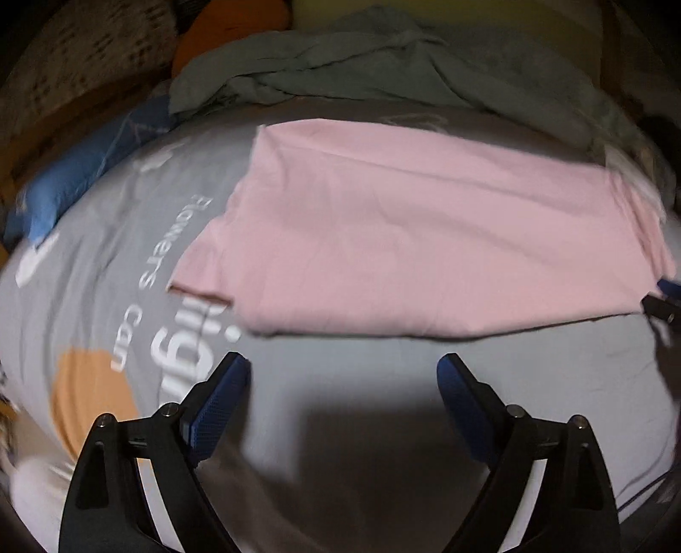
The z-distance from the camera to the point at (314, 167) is 18 cm.
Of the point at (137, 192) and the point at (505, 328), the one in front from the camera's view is the point at (505, 328).
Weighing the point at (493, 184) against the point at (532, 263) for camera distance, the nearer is the point at (532, 263).
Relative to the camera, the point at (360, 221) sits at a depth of 14 cm.
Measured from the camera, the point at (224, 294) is 12 cm away.
